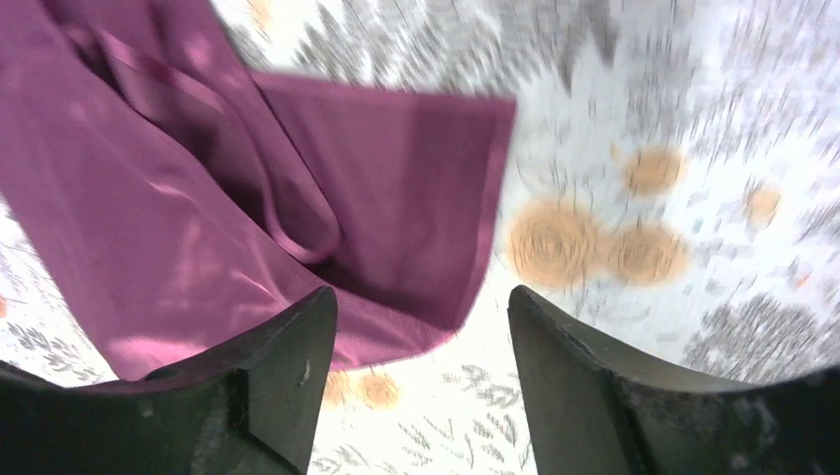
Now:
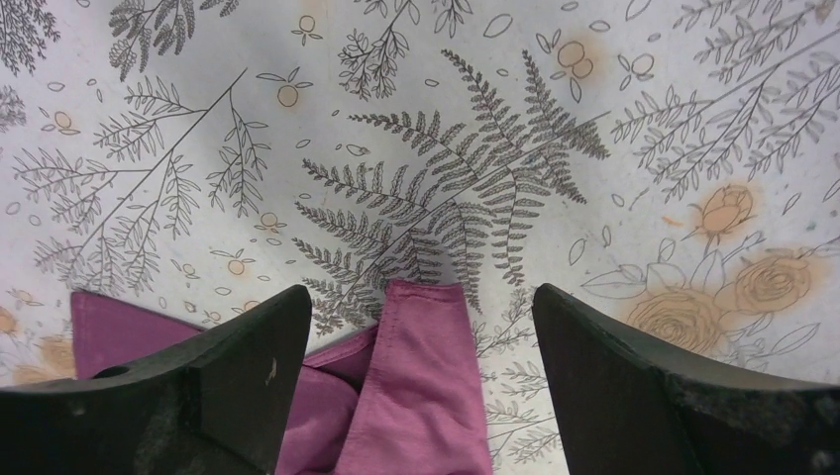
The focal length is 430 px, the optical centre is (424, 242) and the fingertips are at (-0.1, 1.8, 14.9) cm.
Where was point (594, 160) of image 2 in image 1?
[599, 64]
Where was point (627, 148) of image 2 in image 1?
[625, 75]
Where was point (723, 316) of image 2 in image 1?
[593, 263]
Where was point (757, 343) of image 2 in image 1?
[599, 300]
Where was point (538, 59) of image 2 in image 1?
out of view
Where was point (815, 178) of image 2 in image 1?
[725, 191]
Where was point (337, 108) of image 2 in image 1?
out of view
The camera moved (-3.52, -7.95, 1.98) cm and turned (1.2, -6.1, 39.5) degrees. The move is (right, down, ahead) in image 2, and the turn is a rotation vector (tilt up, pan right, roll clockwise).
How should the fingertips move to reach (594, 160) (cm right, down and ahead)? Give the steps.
Match in image 1: (599, 64)
Lens distortion: small
With the camera's turn undone = (599, 64) rotated by (-1.2, 6.1, -39.5) degrees = (492, -19)
Shift in y = -19 − 160 = -179 px
Pixels from centre = -19 − 242 = -261 px
Depth = (focal length × move down − pixels from centre × move ahead) ÷ shift = (430 × (-7.95) − (-261) × 1.98) ÷ (-179) = (-3418.5 − (-516.78)) ÷ (-179) = -2901.72 ÷ (-179) = 16.2 cm
Right of the camera = (x − centre x) × depth ÷ focal length = (594 − 424) × 16.2 ÷ 430 = 6.4 cm
Down from the camera = (y − centre y) × depth ÷ focal length = (160 − 242) × 16.2 ÷ 430 = -3.1 cm
Offset = (right, down, depth) − fingertips = (6.4, -3.1, 16.2) − (-0.1, 1.8, 14.9) = (6.5, -4.9, 1.3) cm
Between the fingers? no
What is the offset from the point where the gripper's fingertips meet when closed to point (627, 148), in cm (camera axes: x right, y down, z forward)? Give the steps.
Match in image 1: (625, 75)
Lens distortion: small
With the camera's turn undone = (625, 75) rotated by (-1.2, 6.1, -39.5) degrees = (520, -29)
Shift in y = -29 − 148 = -177 px
Pixels from centre = -29 − 242 = -271 px
Depth = (focal length × move down − pixels from centre × move ahead) ÷ shift = (430 × (-7.95) − (-271) × 1.98) ÷ (-177) = (-3418.5 − (-536.58)) ÷ (-177) = -2881.92 ÷ (-177) = 16.3 cm
Right of the camera = (x − centre x) × depth ÷ focal length = (627 − 424) × 16.3 ÷ 430 = 7.7 cm
Down from the camera = (y − centre y) × depth ÷ focal length = (148 − 242) × 16.3 ÷ 430 = -3.6 cm
Offset = (right, down, depth) − fingertips = (7.7, -3.6, 16.3) − (-0.1, 1.8, 14.9) = (7.8, -5.4, 1.4) cm
Between the fingers? no
